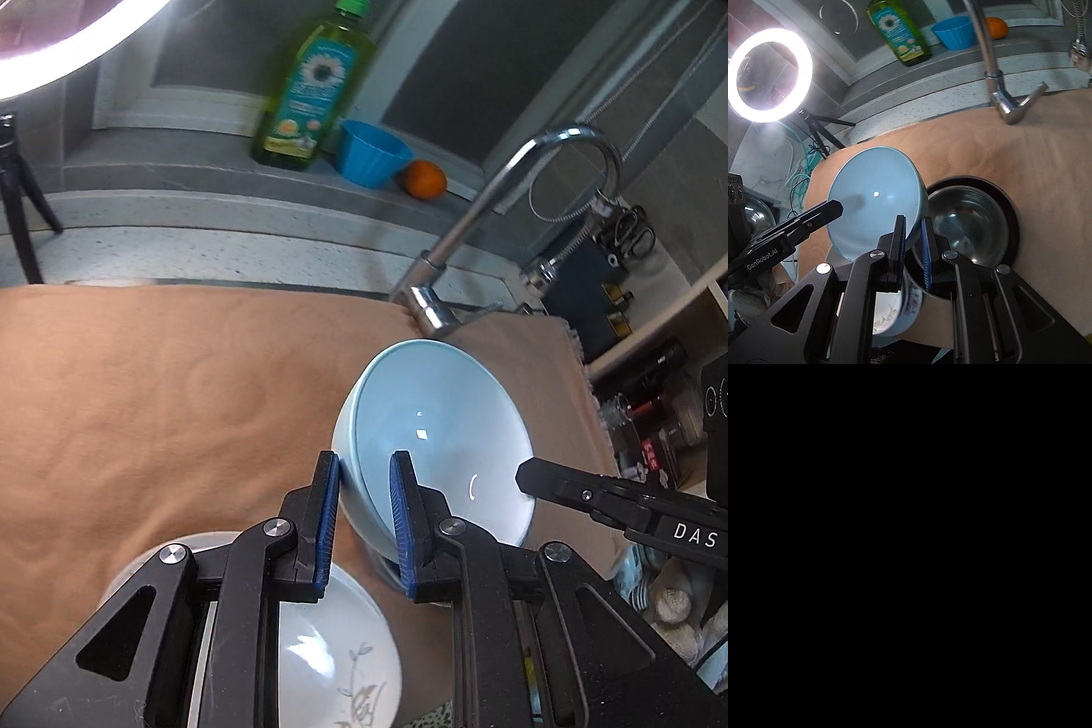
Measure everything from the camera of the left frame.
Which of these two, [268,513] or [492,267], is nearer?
[268,513]

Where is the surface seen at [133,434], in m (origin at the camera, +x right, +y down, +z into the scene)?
(-0.163, 0.049, 0.200)

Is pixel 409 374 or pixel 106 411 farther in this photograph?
pixel 106 411

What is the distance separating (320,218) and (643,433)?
0.73 m

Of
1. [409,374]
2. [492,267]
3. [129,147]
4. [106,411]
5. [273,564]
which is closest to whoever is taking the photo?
[273,564]

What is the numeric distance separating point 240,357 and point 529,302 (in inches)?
21.44

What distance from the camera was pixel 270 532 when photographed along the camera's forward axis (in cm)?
7.5

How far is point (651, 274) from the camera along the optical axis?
480mm

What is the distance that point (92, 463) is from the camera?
0.17 m

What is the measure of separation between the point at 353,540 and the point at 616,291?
639 mm

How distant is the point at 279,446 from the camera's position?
0.25 metres

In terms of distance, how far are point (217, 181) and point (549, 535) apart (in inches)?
22.52

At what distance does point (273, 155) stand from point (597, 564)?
702 mm

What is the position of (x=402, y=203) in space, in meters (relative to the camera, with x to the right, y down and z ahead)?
(0.055, -0.234, 0.460)

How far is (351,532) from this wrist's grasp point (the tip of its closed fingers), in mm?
141

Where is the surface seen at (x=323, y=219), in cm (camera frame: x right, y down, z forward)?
(-5.4, -19.3, 42.8)

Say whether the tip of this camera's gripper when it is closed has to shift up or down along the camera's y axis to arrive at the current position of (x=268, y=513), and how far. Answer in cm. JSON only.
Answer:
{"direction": "down", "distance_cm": 6.7}

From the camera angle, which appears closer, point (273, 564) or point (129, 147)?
point (273, 564)

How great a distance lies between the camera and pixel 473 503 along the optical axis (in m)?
0.15

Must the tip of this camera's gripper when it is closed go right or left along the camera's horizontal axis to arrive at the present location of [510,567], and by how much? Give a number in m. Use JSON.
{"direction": "right", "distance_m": 0.034}

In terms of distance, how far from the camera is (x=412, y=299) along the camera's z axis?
1.259 ft

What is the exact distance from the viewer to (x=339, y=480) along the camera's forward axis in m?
0.11

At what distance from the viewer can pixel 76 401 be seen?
0.19 m

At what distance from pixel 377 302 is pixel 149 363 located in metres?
0.25

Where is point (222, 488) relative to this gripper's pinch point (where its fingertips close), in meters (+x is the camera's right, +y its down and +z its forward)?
(-0.098, 0.048, 0.082)

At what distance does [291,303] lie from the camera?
33.0 cm

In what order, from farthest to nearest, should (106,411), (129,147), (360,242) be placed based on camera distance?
(360,242) > (129,147) > (106,411)
